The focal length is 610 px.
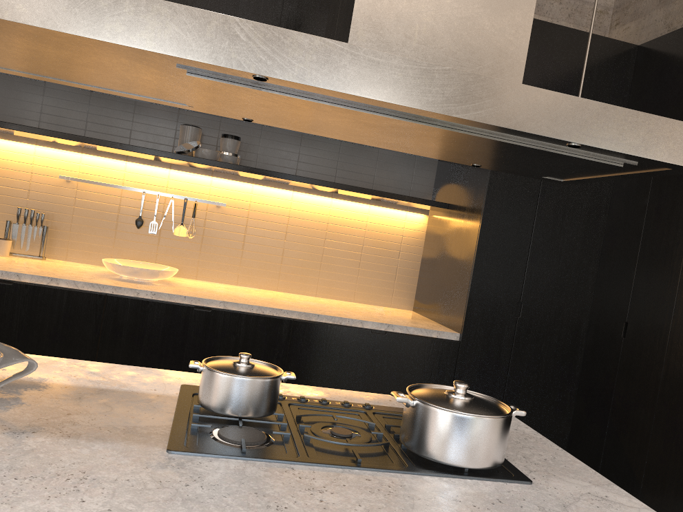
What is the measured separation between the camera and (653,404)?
135 inches

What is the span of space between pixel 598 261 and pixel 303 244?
2.11 meters

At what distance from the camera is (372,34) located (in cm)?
121

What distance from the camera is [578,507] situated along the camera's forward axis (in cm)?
130

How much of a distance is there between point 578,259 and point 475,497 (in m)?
3.12

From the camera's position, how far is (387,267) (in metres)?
4.86

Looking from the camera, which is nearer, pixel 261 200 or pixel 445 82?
pixel 445 82

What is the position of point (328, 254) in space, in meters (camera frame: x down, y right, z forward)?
(-0.01, -0.10, 4.76)

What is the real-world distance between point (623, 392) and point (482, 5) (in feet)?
10.2

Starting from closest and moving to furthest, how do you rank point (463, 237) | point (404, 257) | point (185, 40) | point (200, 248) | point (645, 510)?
point (185, 40), point (645, 510), point (463, 237), point (200, 248), point (404, 257)

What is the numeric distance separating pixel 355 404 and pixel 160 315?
2.07m

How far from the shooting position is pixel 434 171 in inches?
192

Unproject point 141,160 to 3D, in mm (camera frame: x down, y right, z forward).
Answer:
(-693, -1454, 4440)

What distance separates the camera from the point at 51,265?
13.0ft

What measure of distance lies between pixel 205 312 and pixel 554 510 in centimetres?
265

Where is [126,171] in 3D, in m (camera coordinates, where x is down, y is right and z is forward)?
(-0.61, -1.56, 4.42)

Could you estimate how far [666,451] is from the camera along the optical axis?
10.8 feet

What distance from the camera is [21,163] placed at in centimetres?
428

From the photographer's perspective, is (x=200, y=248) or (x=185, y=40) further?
(x=200, y=248)

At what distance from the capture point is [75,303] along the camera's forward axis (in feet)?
11.3

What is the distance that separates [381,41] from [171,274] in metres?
3.12

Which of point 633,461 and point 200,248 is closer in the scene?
point 633,461

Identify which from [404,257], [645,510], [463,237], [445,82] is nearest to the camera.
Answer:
[445,82]
